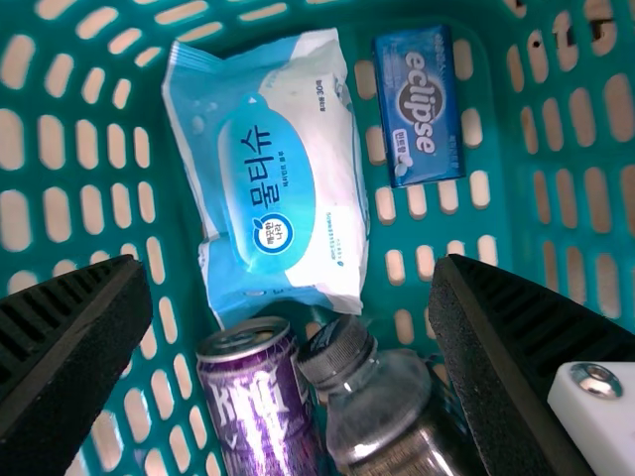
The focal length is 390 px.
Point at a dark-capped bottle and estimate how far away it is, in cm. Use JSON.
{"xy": [382, 402], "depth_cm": 18.2}
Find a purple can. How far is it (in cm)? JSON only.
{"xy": [260, 402], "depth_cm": 19.3}
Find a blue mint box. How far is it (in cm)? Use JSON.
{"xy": [419, 108], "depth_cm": 19.5}
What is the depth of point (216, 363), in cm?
19.3
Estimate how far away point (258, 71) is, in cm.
18.6
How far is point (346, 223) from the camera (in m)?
0.19
